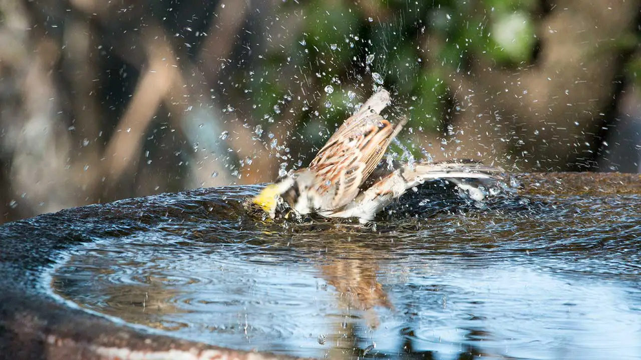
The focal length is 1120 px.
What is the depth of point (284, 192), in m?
0.601
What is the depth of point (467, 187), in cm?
64.8
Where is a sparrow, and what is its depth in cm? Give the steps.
Location: (359, 171)
Edges: (250, 202), (500, 169)
Span in the image = √((500 - 250)² + (202 - 169)²) = 252 px
True span ≈ 13.5 cm
Depth = focal length · true span / span in the image = 1120 · 13.5 / 252 = 60.0 cm
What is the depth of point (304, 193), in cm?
59.9
